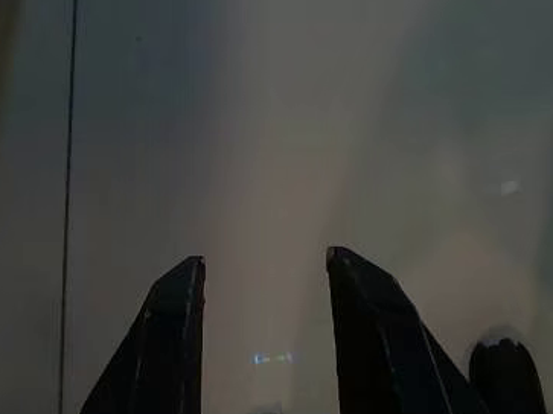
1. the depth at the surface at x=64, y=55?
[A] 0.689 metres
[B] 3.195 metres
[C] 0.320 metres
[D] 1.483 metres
A
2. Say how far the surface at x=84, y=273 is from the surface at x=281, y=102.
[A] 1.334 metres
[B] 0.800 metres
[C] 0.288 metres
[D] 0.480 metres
C
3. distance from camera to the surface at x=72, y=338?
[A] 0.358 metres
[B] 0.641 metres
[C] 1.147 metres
B
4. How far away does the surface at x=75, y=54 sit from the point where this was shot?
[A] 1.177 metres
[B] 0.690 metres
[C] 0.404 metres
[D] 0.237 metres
B
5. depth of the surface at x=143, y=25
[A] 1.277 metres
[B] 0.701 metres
B
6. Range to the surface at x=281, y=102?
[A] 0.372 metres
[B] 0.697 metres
B
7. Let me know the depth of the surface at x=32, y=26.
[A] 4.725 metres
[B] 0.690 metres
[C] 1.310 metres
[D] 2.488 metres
B
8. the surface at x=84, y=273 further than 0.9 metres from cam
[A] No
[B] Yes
A
